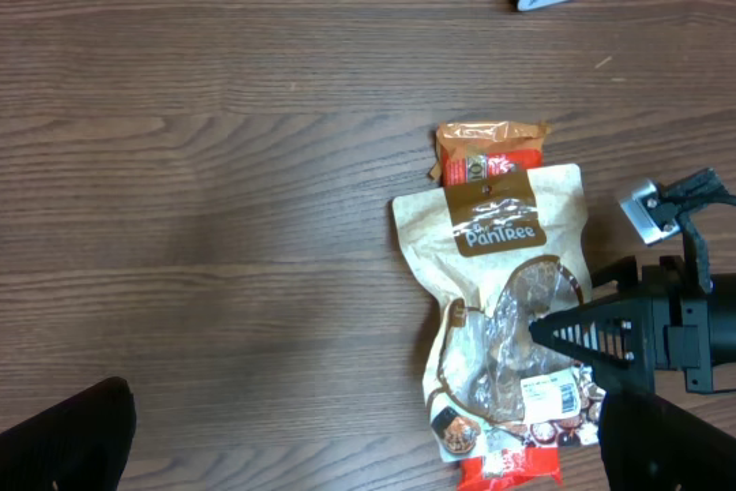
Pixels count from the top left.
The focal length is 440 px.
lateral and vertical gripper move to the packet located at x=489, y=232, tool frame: 11 centimeters to the right, then 8 centimeters down
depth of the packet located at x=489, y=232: 36 centimeters
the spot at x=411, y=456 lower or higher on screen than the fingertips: lower
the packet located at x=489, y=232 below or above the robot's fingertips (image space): above
